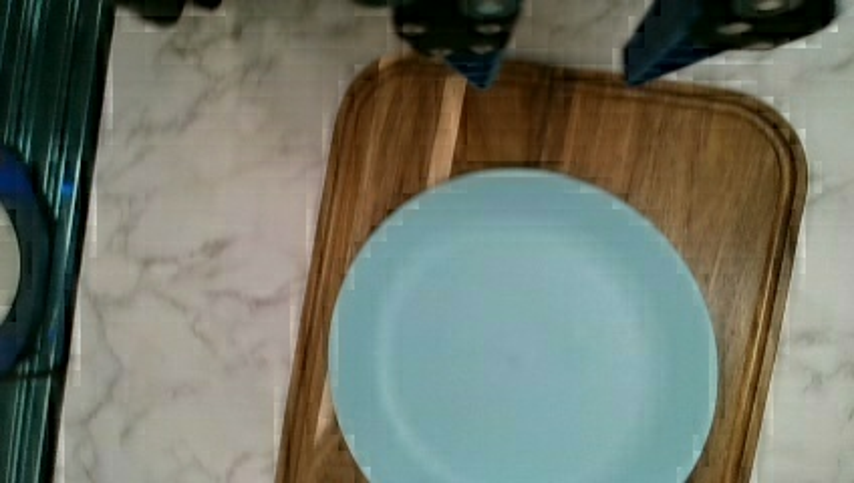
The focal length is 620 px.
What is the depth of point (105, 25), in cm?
50.6
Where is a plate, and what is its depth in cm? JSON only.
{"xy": [522, 353], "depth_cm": 42.4}
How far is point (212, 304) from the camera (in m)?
0.490
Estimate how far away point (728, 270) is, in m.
0.404
